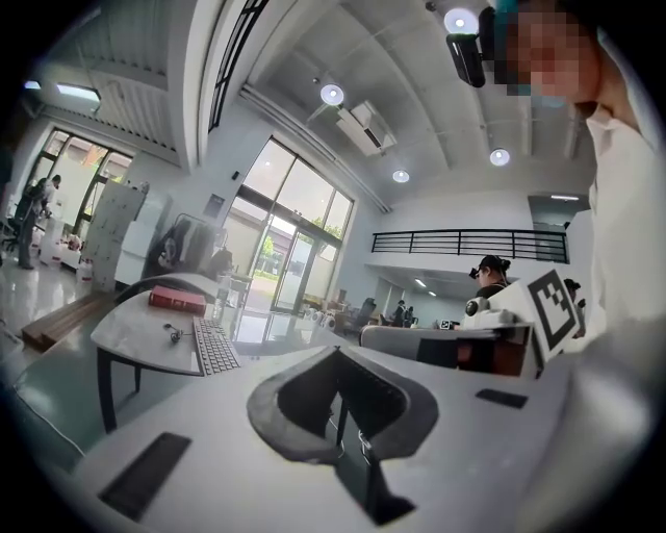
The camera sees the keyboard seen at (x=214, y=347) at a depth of 40.3 cm.
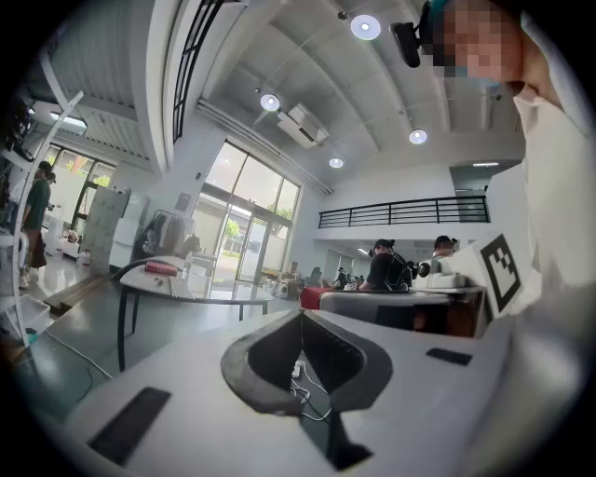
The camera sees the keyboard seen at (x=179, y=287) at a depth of 72.7 cm.
